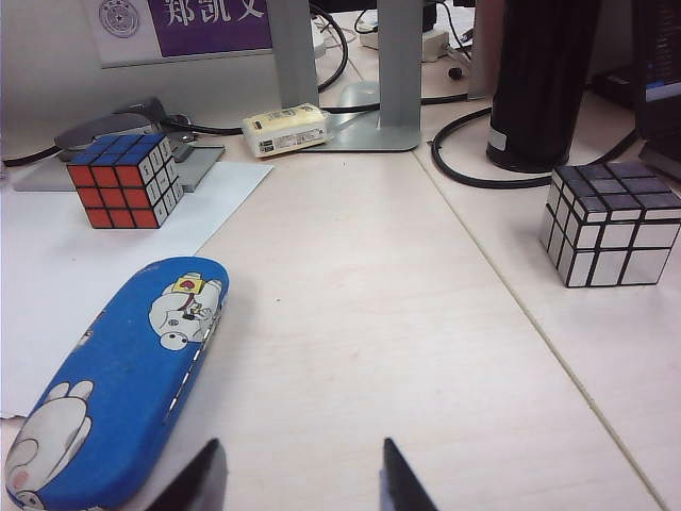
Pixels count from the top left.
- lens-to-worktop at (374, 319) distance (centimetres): 29.8
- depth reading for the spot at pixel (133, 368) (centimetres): 23.4
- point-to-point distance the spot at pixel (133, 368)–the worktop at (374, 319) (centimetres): 13.6
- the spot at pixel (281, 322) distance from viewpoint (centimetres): 30.1
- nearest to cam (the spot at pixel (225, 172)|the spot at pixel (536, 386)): spot at pixel (536, 386)
